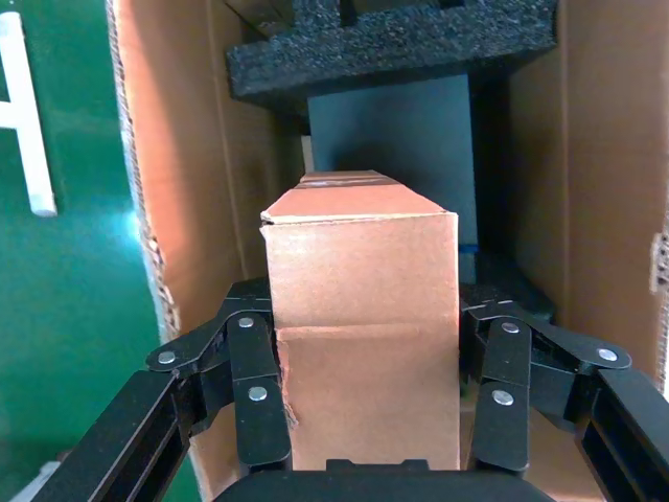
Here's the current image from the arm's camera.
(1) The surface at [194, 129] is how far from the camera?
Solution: ~34.2 cm
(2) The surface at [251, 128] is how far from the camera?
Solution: ~46.2 cm
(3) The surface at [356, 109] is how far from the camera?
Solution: ~48.4 cm
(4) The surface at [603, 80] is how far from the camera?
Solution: ~30.7 cm
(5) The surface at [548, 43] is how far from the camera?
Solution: ~35.5 cm
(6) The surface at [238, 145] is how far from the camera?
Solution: ~42.5 cm
